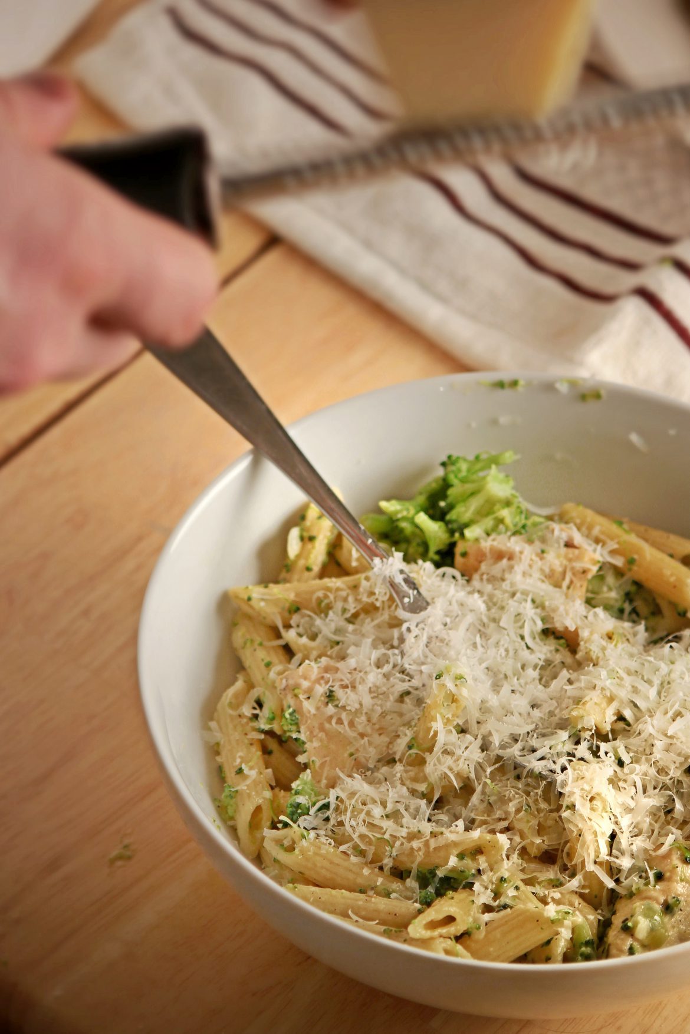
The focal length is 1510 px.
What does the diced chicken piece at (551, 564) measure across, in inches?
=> 0.9 inches
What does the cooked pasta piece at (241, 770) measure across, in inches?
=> 0.4 inches
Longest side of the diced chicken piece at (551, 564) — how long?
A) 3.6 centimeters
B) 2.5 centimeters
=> A
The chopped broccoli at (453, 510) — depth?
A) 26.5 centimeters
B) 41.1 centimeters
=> B
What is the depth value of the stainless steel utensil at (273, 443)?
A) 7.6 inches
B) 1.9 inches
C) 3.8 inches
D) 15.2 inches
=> D
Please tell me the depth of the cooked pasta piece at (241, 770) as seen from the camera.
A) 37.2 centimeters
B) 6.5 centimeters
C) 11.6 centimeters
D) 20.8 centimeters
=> A
